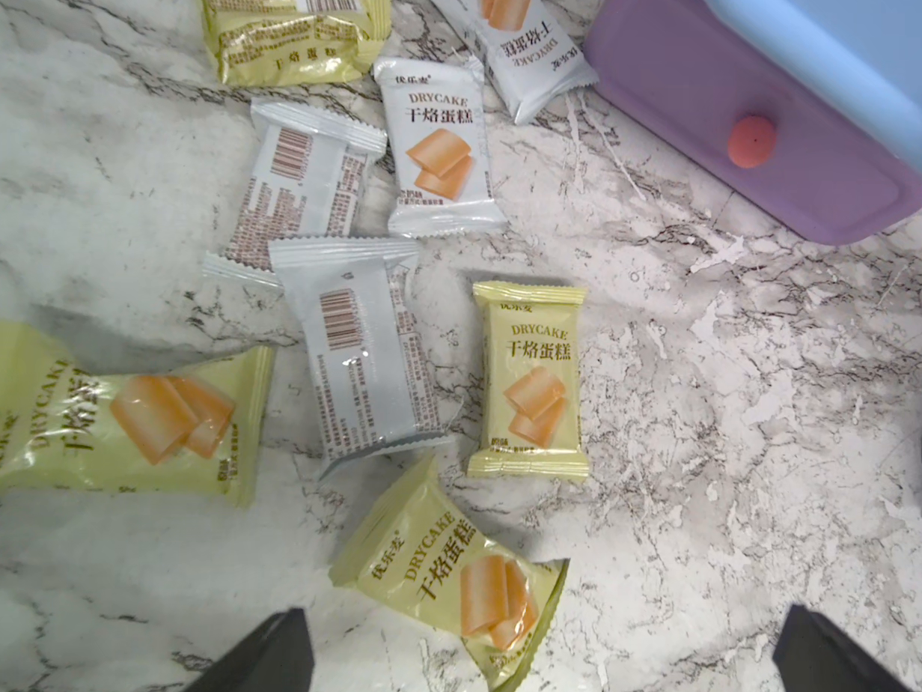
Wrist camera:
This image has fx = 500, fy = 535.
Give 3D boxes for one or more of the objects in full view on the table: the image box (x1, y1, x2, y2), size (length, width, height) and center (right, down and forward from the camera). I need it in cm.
white snack packet: [269, 237, 446, 476], [7.9, 5.2, 2.6], [-3.8, 0.1, 20.5] cm
white snack packet: [204, 99, 387, 286], [7.8, 5.2, 1.6], [-6.4, -5.6, 21.9] cm

